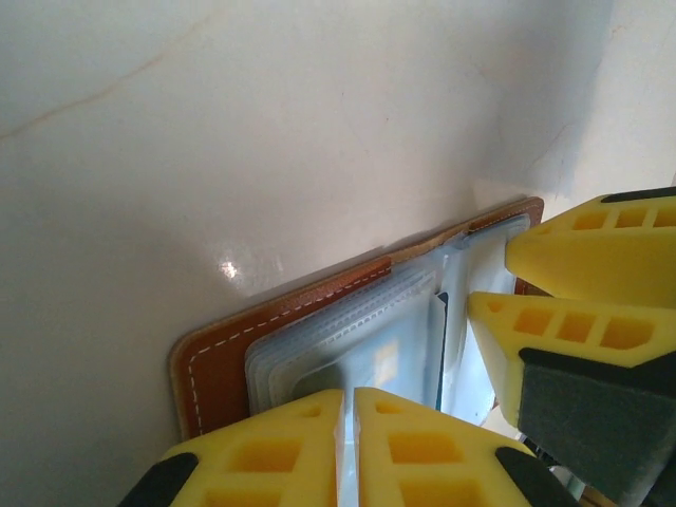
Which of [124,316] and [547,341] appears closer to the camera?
[124,316]

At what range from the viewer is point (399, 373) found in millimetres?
115

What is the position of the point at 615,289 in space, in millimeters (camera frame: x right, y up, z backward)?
(93, -12, -139)

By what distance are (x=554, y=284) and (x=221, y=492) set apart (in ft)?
0.453

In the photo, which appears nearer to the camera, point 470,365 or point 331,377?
point 331,377

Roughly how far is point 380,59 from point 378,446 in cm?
7.4

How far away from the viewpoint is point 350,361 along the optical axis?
0.315ft

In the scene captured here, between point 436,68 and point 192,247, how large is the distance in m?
0.073

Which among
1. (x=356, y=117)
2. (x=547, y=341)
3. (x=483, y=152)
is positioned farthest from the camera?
(x=483, y=152)

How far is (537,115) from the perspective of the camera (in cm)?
15.4

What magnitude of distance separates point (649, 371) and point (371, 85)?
8.6cm

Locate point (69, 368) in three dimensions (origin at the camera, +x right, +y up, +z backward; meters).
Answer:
(-0.040, -0.017, -0.061)

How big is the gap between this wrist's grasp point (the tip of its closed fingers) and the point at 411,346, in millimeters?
31

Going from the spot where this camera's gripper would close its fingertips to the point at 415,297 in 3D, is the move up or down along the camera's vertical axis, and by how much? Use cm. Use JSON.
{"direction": "up", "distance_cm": 2.3}

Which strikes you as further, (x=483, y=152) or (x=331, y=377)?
(x=483, y=152)

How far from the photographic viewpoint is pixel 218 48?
0.203ft

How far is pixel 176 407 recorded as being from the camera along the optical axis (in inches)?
3.01

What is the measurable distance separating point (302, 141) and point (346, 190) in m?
0.017

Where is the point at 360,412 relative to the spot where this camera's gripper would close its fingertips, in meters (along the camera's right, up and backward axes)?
(0.003, 0.005, 0.017)

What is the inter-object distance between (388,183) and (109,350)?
0.226 feet

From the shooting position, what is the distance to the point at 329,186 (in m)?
0.088

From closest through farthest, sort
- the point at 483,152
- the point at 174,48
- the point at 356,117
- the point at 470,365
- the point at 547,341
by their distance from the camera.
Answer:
the point at 174,48, the point at 356,117, the point at 547,341, the point at 483,152, the point at 470,365

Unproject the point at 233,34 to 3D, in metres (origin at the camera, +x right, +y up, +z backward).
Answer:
(-0.016, 0.033, -0.063)

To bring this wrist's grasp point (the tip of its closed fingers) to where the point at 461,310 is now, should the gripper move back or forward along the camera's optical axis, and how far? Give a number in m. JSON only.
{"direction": "forward", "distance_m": 0.046}

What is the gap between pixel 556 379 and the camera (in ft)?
0.333

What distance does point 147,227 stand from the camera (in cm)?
6.3

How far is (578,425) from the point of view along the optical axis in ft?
0.348
